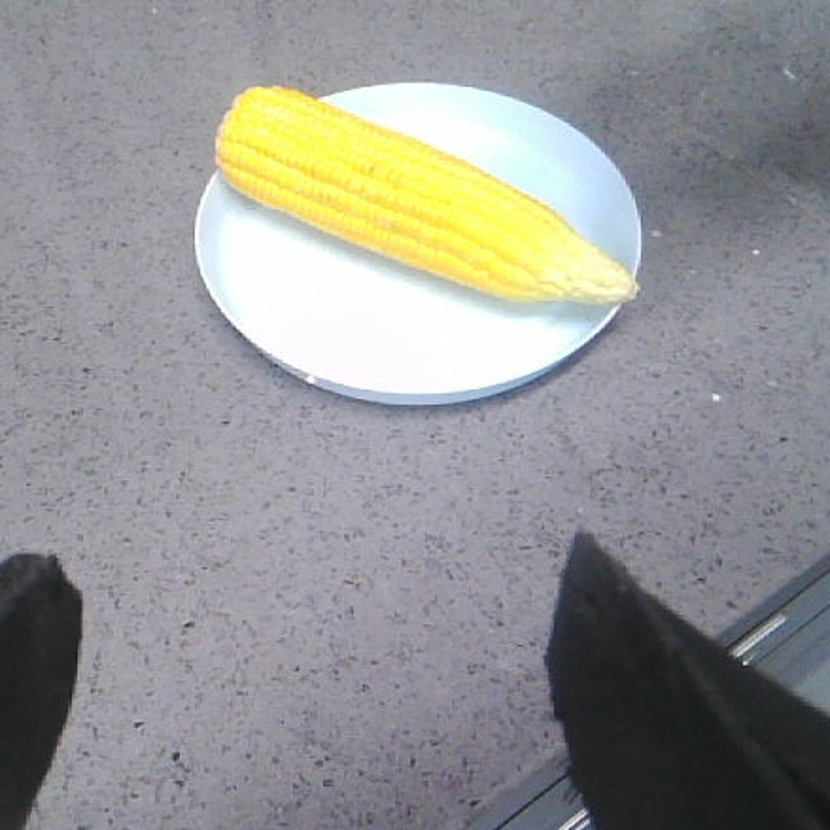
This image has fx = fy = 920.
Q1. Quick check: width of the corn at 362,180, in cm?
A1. 4.4 cm

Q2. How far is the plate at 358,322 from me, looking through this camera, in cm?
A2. 37.4 cm

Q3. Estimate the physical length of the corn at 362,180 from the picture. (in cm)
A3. 17.8 cm

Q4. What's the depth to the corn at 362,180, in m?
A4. 0.362 m

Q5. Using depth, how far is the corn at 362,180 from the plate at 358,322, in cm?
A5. 5.5 cm

